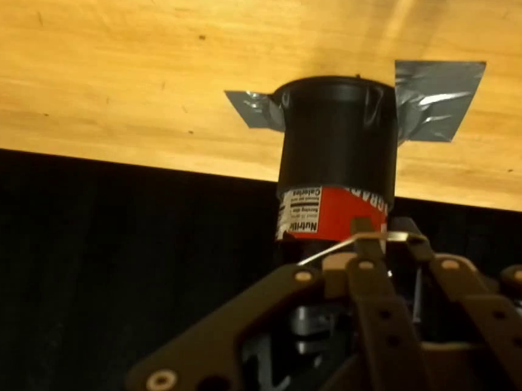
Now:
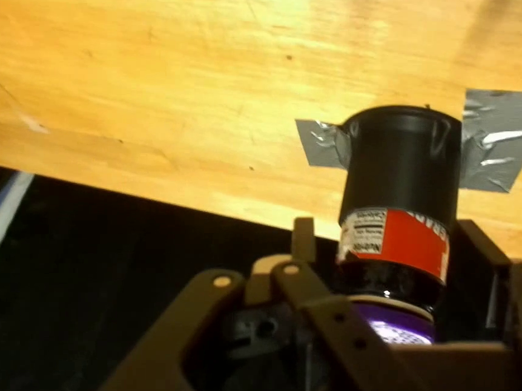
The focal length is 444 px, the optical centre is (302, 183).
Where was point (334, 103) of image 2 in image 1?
[261, 75]
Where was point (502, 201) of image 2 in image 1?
[445, 148]
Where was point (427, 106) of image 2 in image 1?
[357, 75]
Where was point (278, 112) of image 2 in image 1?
[203, 85]
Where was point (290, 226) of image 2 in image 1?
[242, 174]
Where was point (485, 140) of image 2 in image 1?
[420, 102]
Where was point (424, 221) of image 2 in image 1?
[361, 194]
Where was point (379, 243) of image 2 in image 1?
[316, 221]
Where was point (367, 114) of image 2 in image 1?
[297, 84]
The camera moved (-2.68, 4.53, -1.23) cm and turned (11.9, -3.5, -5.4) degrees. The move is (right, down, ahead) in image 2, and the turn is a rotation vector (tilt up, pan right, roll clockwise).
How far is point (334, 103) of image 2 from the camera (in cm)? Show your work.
In image 1: (261, 75)
Lens distortion: small
With the camera's turn undone = (261, 75) rotated by (-11.9, 3.5, 5.4) degrees = (295, 167)
Shift in y = 167 - 103 = 64 px
Pixels from centre = 167 - 183 = -16 px
Depth = (focal length * move down - pixels from centre * move ahead) / shift = (444 * 4.53 - (-16) * (-1.23)) / 64 = (2011.32 - 19.68) / 64 = 1991.64 / 64 = 31.1 cm
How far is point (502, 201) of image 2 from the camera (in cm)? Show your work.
In image 1: (445, 148)
Lens distortion: small
With the camera's turn undone = (445, 148) rotated by (-11.9, 3.5, 5.4) degrees = (475, 256)
Shift in y = 256 - 201 = 55 px
Pixels from centre = 256 - 183 = 73 px
Depth = (focal length * move down - pixels from centre * move ahead) / shift = (444 * 4.53 - 73 * (-1.23)) / 55 = (2011.32 - (-89.79)) / 55 = 2101.11 / 55 = 38.2 cm
